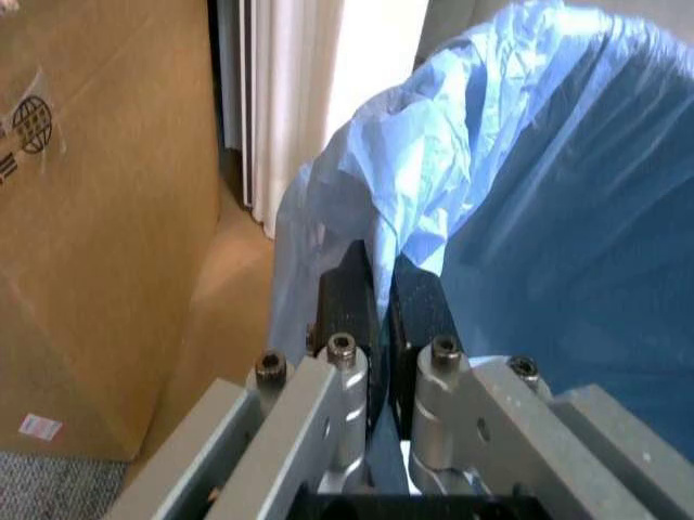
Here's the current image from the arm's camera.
- pixel [334, 296] depth estimate (cm): 11
- lens-to-trash bin at [509, 217] distance (cm): 20
- pixel [541, 186] observed depth (cm): 18
- camera-to-pixel [555, 109] distance (cm): 16
- viewer distance to pixel [477, 405] (cm): 7
- range to pixel [401, 243] (cm): 11
- camera-to-pixel [669, 301] distance (cm): 18
- pixel [16, 249] depth from viewpoint (cm): 21
